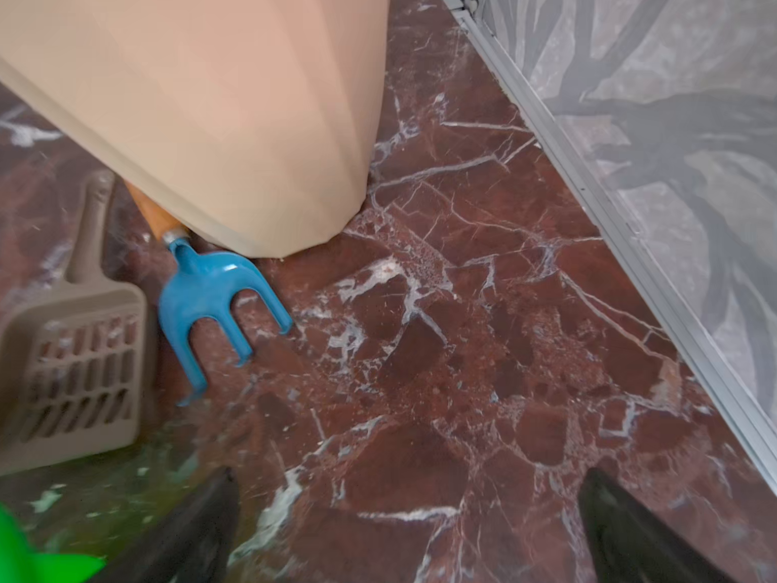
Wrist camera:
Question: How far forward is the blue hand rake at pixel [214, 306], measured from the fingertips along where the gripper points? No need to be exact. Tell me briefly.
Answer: 14 centimeters.

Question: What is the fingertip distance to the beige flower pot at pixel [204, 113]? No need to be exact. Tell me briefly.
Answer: It's 14 centimeters.

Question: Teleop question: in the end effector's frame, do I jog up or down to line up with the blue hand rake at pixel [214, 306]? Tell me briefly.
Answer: You'd move down.

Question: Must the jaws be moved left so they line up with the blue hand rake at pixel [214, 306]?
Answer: yes

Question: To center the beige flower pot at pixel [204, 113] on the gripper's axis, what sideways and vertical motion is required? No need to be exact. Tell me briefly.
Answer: Go 8 centimeters left and 9 centimeters up.

